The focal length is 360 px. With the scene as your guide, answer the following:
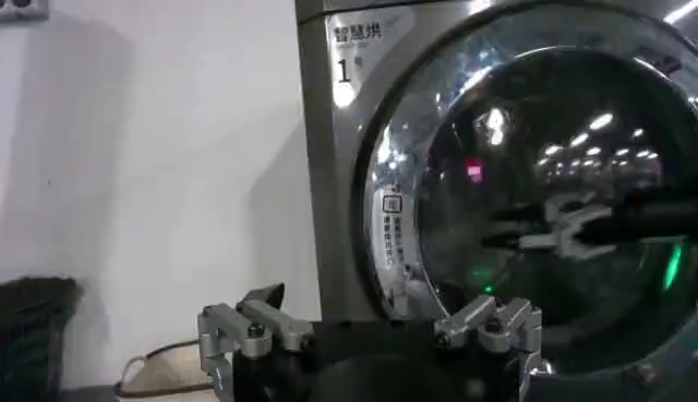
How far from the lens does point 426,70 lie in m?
0.517

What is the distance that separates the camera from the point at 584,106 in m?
0.529

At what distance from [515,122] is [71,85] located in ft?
4.994

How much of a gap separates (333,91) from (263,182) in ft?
2.819

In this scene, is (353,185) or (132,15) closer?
(353,185)

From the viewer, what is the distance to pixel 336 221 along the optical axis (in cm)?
53.0

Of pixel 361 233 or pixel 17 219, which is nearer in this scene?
pixel 361 233

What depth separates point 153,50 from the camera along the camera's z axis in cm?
132.2

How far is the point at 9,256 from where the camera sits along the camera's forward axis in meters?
1.295

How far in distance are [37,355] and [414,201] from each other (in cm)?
136.2

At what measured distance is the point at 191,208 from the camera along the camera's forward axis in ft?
4.299

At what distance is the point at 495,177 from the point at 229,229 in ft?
3.351

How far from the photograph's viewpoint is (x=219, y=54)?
1.327 metres

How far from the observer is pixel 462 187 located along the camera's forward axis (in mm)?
547

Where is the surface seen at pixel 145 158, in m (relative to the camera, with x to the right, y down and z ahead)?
(-0.748, -0.171, 1.311)

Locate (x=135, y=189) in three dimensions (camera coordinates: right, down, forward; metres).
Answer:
(-0.782, -0.059, 1.308)
